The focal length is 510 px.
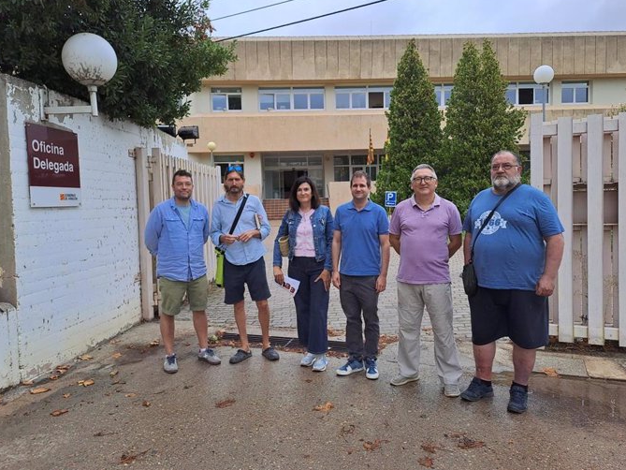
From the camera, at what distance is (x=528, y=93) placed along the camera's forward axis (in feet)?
87.2

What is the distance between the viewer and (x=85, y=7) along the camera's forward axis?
4.63 m

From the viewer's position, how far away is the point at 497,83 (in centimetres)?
1690

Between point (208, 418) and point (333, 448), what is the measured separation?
98cm

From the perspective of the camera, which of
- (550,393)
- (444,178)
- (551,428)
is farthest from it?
(444,178)

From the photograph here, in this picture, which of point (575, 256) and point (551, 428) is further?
point (575, 256)

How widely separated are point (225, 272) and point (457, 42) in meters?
24.4

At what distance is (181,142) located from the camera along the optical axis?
9.04 meters

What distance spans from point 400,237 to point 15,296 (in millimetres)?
3207

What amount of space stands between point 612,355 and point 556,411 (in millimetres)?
1619

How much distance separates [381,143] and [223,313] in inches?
775

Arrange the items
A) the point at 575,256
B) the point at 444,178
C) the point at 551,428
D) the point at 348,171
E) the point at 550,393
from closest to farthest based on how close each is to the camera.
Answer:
the point at 551,428 → the point at 550,393 → the point at 575,256 → the point at 444,178 → the point at 348,171

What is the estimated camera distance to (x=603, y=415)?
144 inches

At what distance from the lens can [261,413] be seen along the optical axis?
12.1 ft

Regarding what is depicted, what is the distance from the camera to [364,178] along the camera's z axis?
14.0 ft

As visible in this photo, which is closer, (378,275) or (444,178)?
(378,275)

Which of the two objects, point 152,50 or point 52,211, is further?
point 152,50

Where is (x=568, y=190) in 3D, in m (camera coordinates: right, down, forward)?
(2.42, -0.42, 4.80)

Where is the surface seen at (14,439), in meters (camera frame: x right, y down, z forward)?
(-2.00, 1.37, 3.41)

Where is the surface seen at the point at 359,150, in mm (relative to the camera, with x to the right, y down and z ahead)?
(2415, -4371, 26155)

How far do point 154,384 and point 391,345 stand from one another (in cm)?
242

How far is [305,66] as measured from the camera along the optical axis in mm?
25171

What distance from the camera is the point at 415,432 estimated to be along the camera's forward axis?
339 centimetres
